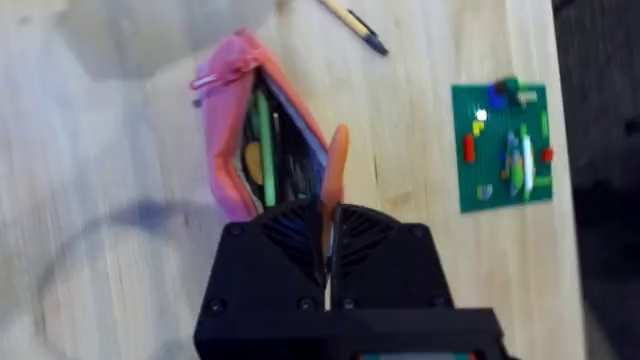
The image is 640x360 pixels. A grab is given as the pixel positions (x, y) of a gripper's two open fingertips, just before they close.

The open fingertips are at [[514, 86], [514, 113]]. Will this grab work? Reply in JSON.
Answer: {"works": true}

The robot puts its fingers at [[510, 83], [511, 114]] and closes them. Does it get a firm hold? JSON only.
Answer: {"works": true}

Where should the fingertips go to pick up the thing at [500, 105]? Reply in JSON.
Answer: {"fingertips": [[504, 67], [509, 123]]}

